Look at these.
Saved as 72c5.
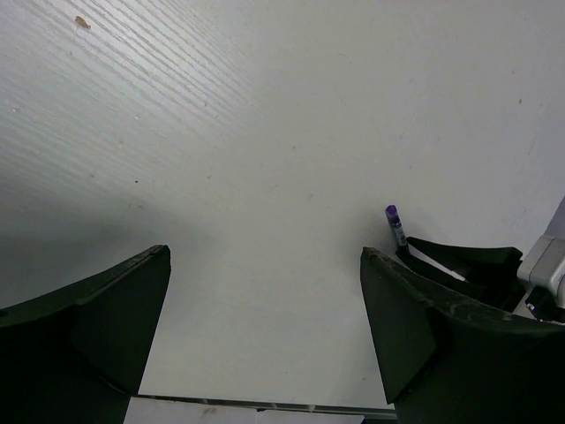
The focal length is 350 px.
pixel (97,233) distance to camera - 211 mm
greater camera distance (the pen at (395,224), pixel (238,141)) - the pen at (395,224)
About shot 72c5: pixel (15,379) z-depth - 64 mm
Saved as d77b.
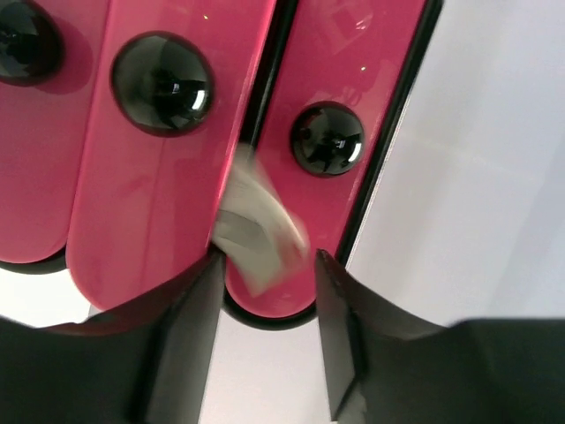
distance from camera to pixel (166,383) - 78 mm
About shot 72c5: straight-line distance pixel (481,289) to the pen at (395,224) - 104 mm
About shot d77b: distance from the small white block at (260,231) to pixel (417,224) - 324 mm
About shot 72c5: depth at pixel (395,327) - 106 mm
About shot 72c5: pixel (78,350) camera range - 83 mm
